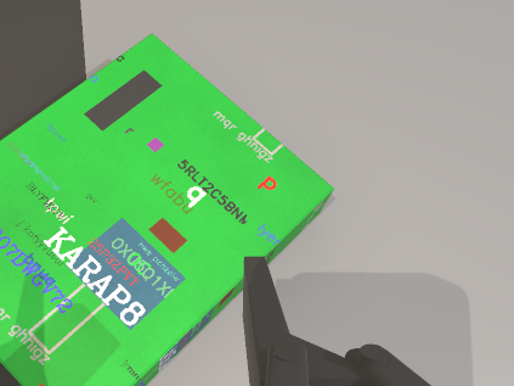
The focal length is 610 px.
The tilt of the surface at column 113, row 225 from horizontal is 0 degrees.
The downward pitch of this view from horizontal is 60 degrees.
